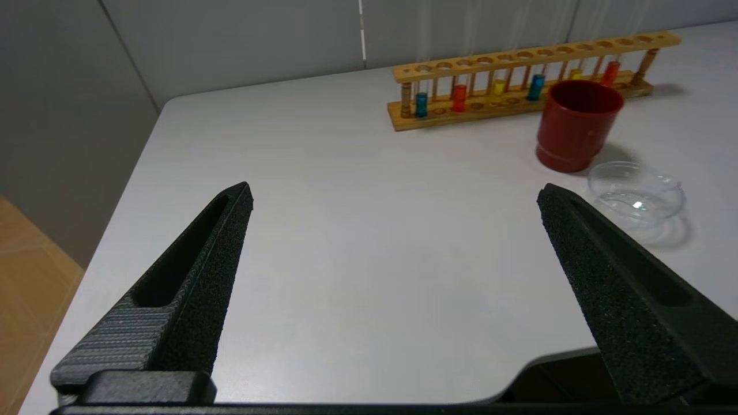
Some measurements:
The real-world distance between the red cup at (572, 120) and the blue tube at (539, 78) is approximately 166 millimeters.
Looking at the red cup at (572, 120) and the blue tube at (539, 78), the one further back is the blue tube.
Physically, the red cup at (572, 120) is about 114 millimeters in length.
